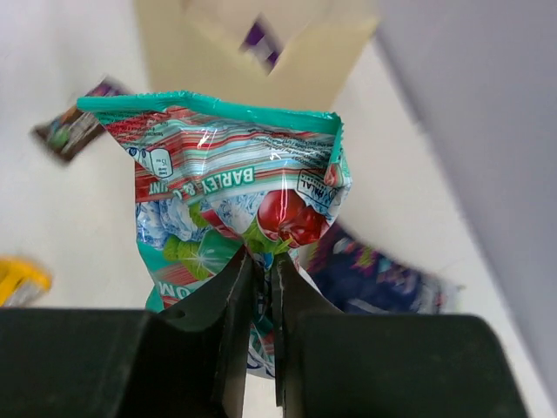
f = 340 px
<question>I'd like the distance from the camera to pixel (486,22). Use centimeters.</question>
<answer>39.9cm</answer>
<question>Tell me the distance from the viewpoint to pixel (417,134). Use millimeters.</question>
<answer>548mm</answer>
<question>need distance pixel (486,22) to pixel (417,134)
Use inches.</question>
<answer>7.1in</answer>
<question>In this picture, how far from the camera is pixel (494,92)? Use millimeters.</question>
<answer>414mm</answer>
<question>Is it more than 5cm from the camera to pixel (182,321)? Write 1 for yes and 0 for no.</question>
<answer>1</answer>
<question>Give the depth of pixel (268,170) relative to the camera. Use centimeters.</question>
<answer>11.7cm</answer>
